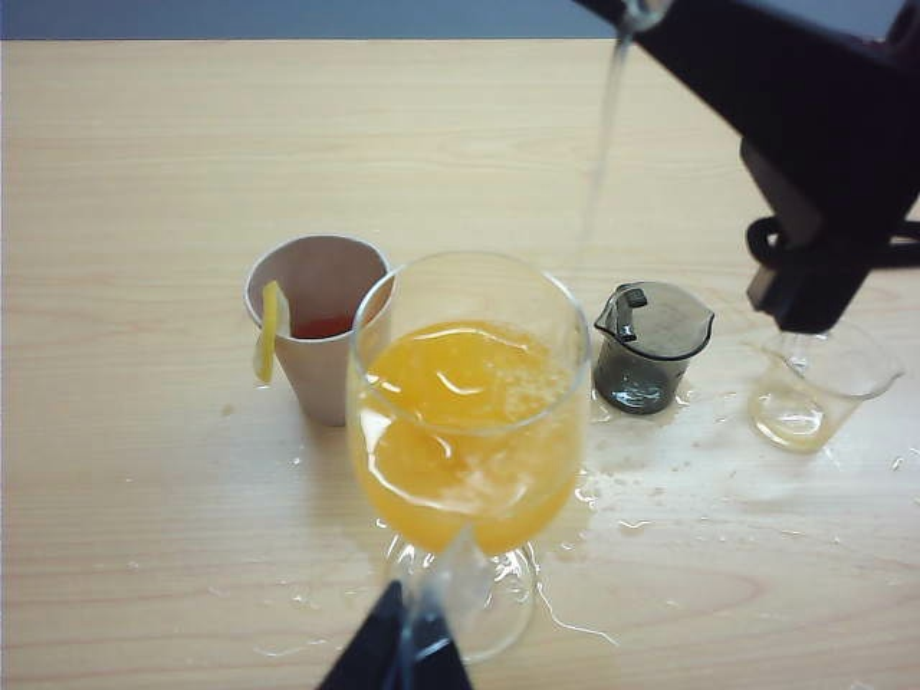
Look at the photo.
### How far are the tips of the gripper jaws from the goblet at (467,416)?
10.4 cm

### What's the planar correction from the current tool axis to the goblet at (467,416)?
right: 0.7 cm, down: 3.5 cm

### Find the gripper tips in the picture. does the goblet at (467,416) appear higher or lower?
higher

